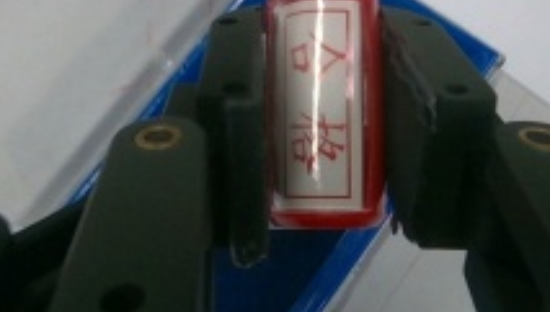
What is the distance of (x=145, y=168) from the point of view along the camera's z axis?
74 millimetres

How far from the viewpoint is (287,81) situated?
0.103 meters

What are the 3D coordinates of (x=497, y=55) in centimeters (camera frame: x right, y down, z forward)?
(7.2, -3.3, 17.8)

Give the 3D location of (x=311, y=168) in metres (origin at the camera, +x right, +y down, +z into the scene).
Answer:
(0.007, 0.002, 0.102)

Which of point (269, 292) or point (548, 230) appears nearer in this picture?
point (548, 230)

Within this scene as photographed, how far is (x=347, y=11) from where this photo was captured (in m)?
0.102

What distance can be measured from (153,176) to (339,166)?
40mm

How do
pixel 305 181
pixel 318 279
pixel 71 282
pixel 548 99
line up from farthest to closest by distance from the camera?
pixel 548 99 > pixel 318 279 > pixel 305 181 > pixel 71 282

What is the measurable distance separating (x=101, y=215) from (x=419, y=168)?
0.047 meters

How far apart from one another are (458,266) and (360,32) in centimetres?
11.0

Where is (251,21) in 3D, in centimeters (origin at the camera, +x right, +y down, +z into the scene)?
(-0.4, -2.6, 10.7)

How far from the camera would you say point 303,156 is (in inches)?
4.02

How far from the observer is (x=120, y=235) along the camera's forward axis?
0.063 m

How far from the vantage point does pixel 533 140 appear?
3.16 inches

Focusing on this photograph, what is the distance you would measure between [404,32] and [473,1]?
0.114 m

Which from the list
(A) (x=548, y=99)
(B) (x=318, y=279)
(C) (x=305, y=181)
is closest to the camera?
(C) (x=305, y=181)

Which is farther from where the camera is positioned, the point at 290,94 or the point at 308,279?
the point at 308,279

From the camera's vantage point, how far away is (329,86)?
10.1 centimetres

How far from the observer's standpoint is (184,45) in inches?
7.90

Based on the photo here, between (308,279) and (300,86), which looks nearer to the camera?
(300,86)

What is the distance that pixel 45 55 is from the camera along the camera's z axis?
0.203 m

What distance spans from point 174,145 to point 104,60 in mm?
136
